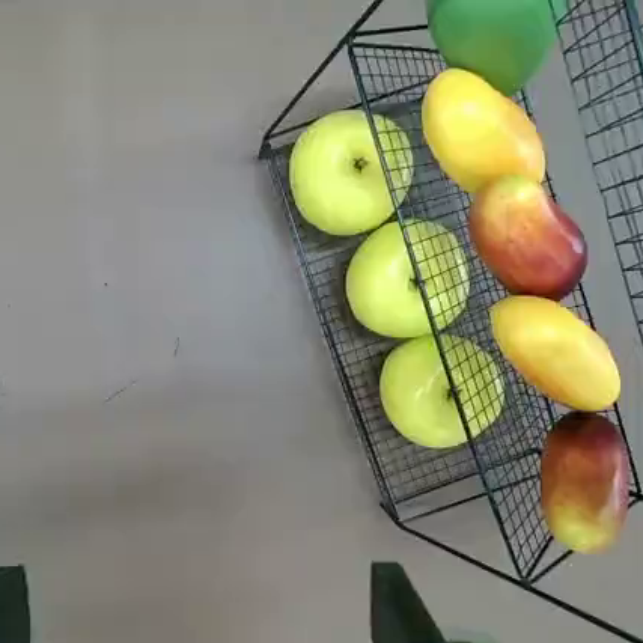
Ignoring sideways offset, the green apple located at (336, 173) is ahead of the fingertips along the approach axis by 369 mm.
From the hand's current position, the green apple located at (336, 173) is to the right.
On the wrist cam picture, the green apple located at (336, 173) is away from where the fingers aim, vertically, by 177 mm up.
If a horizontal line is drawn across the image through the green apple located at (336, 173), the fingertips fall below it.
